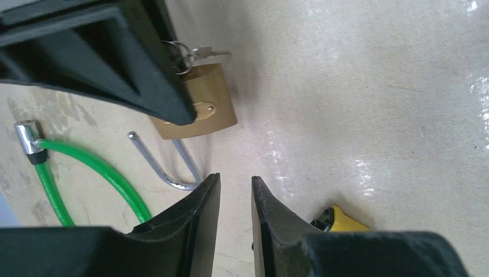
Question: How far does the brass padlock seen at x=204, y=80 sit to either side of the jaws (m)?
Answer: 0.018 m to the left

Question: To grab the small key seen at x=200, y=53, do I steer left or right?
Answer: left

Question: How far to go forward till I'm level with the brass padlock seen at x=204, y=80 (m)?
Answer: approx. 0.047 m

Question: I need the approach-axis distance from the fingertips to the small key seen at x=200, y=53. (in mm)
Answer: approx. 67 mm

